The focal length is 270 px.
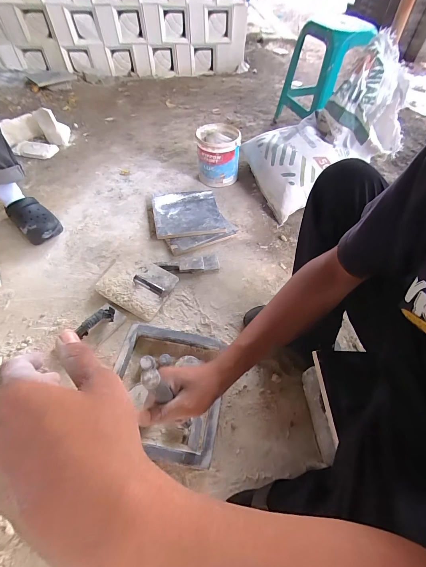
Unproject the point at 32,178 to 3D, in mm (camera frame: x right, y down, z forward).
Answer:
(-735, -430, 1119)

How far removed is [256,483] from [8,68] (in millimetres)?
2364

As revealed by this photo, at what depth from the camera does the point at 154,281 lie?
84.0cm

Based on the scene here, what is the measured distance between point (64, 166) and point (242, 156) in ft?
2.596

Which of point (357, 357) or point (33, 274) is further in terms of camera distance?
point (33, 274)

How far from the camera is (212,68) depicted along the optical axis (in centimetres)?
198.0

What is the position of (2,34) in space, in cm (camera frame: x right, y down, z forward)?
(-113.2, -134.7, 146.5)

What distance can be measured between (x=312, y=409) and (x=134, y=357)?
43.6 cm

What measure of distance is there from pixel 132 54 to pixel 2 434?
2.134 m

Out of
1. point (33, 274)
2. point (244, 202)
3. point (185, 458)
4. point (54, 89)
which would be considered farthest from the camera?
point (54, 89)

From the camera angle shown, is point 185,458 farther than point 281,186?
No

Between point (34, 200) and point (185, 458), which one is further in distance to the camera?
point (34, 200)

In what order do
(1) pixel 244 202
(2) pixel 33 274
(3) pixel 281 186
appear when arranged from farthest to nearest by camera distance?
(1) pixel 244 202
(3) pixel 281 186
(2) pixel 33 274

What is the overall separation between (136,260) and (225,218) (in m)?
0.389

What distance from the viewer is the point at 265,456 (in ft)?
2.011

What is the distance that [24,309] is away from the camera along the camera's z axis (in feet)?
2.580

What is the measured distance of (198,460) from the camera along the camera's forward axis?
19.85 inches

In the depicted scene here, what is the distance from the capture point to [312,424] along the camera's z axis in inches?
25.50

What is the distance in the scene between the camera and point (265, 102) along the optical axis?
1724 mm

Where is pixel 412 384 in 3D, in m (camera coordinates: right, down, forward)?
(0.279, 0.141, 0.372)

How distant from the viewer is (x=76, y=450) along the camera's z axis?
13.9cm

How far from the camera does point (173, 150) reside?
4.283 feet

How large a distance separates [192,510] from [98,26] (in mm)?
2102
